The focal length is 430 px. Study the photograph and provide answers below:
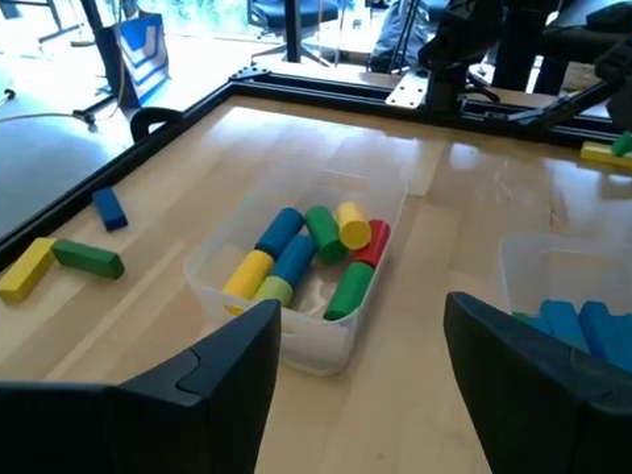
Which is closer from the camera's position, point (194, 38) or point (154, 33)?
point (154, 33)

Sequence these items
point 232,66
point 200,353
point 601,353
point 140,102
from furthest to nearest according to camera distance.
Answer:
point 232,66 > point 140,102 > point 601,353 > point 200,353

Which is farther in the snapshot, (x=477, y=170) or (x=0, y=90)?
(x=0, y=90)

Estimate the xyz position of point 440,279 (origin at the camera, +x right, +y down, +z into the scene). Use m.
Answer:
(0.123, 0.042, 0.422)

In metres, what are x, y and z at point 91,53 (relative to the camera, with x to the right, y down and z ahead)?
(-1.871, -1.529, 3.506)

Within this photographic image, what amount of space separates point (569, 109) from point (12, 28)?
466.8 centimetres

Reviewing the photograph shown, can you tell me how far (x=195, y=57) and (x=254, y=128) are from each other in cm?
309.0

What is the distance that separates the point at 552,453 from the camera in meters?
0.065

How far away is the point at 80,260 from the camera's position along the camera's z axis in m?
0.429

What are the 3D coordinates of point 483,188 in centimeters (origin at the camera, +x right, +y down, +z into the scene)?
(21.1, -6.0, 53.8)

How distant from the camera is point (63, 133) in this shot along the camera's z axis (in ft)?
8.532

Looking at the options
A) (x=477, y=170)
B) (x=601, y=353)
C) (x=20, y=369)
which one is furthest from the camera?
(x=477, y=170)

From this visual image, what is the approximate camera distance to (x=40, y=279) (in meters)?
0.430

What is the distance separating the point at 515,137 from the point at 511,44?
1.228ft

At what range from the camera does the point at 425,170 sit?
0.572m

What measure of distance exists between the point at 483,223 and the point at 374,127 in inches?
10.18

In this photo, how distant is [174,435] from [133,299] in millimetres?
399

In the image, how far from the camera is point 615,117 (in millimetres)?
458

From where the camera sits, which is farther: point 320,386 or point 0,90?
point 0,90

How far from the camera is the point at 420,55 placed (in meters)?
0.635

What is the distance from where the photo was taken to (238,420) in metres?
0.068

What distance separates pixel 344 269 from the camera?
425 millimetres

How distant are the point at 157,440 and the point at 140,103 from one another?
321.6cm
